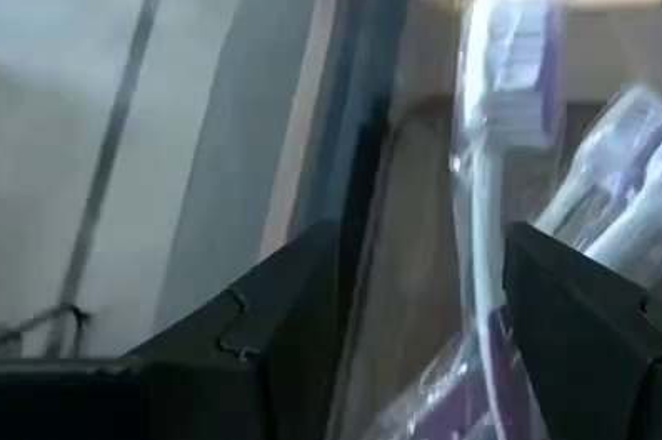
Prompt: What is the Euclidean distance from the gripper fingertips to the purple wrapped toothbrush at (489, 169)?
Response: 0.8 inches

